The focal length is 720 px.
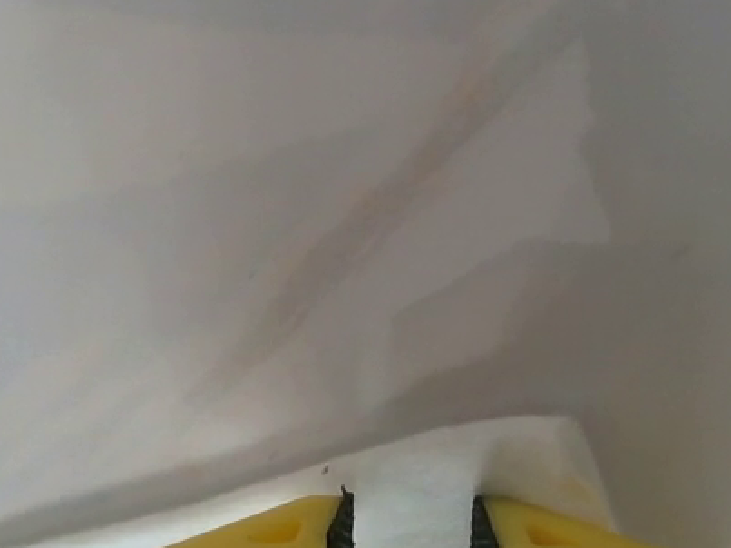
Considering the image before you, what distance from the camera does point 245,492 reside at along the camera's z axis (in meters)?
0.11

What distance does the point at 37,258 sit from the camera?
0.12 meters

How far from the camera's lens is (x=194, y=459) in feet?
0.38

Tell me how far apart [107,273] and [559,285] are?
2.78 inches

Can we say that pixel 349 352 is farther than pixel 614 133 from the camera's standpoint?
Yes

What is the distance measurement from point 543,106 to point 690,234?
2.2cm

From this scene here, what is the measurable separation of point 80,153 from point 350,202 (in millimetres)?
46

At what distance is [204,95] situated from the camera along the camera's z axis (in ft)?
0.33

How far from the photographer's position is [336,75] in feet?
0.30

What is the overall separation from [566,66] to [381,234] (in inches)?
1.24

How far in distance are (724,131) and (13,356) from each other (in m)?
0.12

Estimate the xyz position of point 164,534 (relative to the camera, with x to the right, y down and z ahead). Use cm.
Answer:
(-3.4, 4.5, 12.4)

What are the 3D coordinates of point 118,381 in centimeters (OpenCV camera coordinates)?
(-4.1, 1.8, 12.0)

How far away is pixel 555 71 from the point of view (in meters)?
0.08

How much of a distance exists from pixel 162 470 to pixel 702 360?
0.09 meters

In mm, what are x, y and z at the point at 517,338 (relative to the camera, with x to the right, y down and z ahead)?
(20, 8, 90)

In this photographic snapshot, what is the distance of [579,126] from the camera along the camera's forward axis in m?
0.08

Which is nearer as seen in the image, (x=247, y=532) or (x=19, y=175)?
(x=247, y=532)

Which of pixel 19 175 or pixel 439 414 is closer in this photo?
pixel 439 414

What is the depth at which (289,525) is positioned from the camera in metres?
0.08

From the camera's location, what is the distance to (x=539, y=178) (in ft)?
0.28
